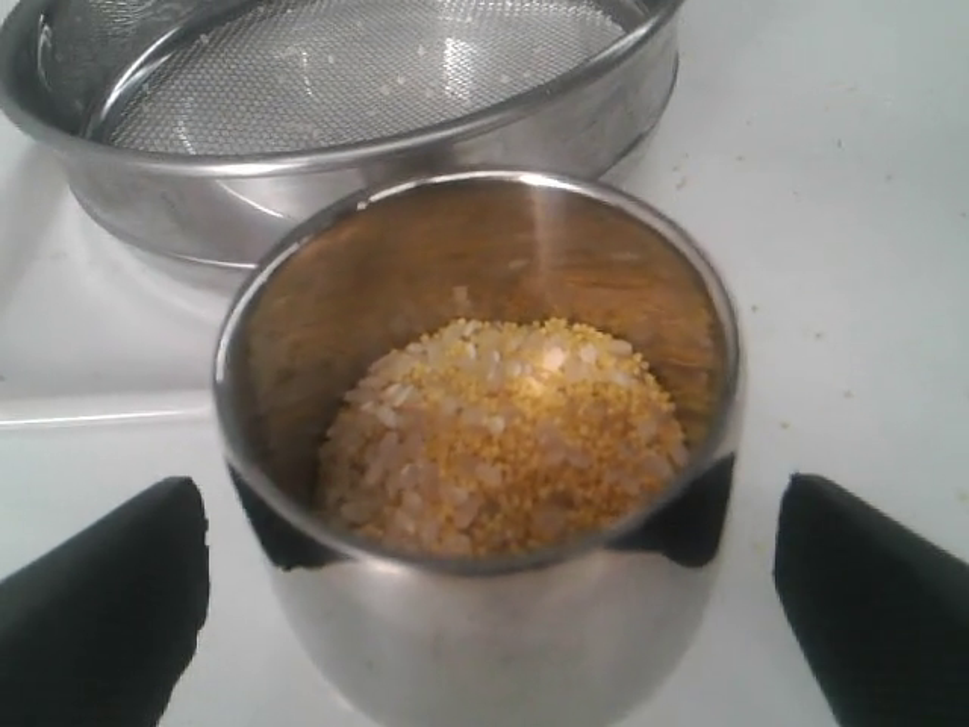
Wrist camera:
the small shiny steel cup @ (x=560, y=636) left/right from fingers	Right by 0.007 m.
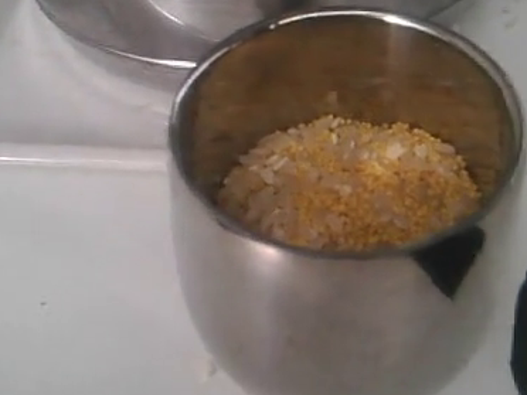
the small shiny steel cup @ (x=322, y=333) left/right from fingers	Right by 0.013 m.
